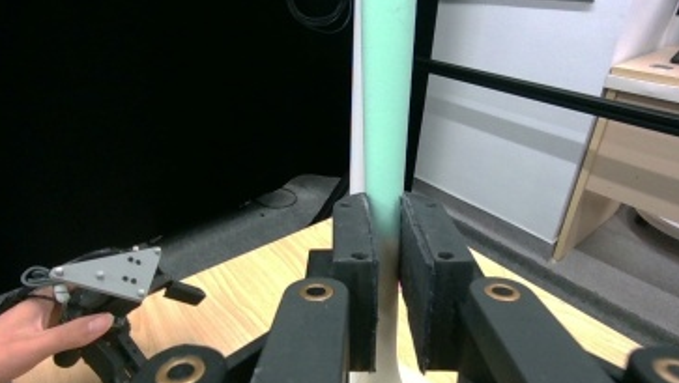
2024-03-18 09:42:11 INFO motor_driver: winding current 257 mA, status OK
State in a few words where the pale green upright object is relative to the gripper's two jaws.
Between the two jaws
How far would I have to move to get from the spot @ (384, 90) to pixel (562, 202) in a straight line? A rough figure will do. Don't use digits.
One hundred sixty centimetres.
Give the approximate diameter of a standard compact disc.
About 12 centimetres
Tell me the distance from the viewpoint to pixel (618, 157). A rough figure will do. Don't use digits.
One hundred twenty-nine centimetres.
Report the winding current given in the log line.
257 mA
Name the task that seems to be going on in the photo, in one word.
Grasping
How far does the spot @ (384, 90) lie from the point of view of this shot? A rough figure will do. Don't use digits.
Eight centimetres.
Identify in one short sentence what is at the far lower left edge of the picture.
It is a person's hand holding a black device with a grey metal plate.
